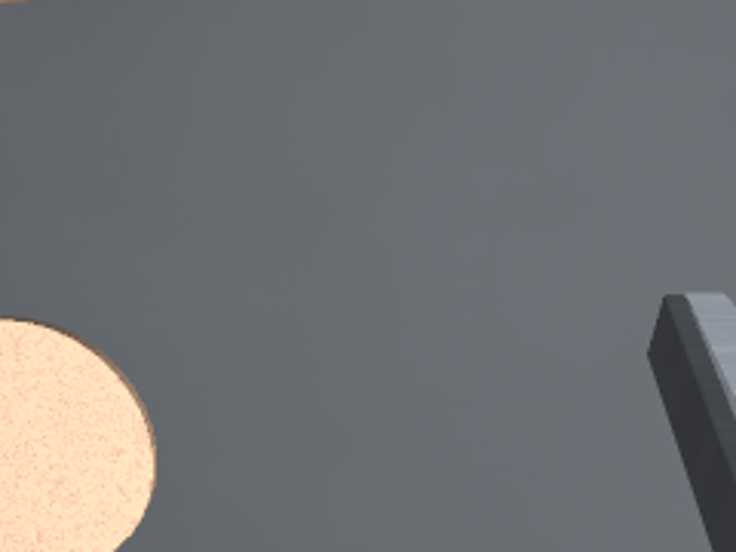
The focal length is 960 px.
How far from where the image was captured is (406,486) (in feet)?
1.096

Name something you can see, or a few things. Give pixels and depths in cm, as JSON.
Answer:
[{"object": "coaster", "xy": [26, 443], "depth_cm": 34.5}]

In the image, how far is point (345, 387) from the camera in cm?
32.6

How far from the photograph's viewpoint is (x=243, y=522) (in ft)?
1.141

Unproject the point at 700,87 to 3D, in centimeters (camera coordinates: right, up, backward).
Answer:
(9.7, 5.5, -27.9)

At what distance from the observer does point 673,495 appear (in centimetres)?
32.2

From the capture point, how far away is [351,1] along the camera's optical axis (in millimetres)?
285

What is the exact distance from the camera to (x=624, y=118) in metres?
0.285

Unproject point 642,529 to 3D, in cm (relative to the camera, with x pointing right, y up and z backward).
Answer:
(9.0, -8.2, -32.7)

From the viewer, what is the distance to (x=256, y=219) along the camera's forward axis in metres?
0.311

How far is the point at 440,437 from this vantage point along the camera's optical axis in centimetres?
32.7
